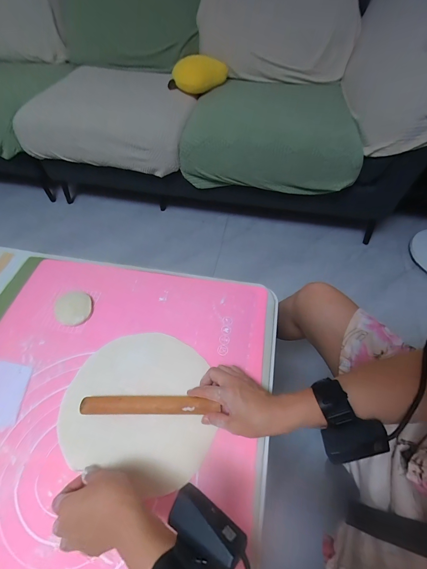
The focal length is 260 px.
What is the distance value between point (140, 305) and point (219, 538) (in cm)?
37.6

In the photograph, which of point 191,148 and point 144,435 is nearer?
point 144,435

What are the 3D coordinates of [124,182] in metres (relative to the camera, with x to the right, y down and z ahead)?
(-0.392, -0.448, 1.153)

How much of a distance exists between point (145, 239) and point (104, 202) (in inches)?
12.22

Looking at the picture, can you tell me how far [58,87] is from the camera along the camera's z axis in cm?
102.8

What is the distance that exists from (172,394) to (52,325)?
0.882ft

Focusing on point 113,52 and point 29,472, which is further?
point 113,52

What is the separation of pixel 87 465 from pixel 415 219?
164.3cm

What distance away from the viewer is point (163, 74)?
1.098m

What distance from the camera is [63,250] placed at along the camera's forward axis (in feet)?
4.413

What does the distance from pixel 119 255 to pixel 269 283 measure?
2.377 ft

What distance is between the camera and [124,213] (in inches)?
51.14

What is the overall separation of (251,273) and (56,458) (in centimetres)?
100.7

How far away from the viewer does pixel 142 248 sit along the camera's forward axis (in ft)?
4.089

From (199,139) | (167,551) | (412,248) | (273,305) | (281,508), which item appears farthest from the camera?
(412,248)

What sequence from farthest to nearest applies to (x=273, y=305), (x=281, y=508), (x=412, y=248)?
(x=412, y=248)
(x=281, y=508)
(x=273, y=305)

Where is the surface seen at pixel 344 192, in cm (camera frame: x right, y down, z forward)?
(51.4, -36.1, 103.1)

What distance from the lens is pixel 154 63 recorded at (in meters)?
1.100

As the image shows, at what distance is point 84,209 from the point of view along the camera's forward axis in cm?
132.4

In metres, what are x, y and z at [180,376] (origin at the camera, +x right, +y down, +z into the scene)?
(-0.057, 0.159, 0.450)

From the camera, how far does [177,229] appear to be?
50.08 inches

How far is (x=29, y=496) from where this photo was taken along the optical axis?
36.1 centimetres

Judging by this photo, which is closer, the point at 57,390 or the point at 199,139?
the point at 57,390
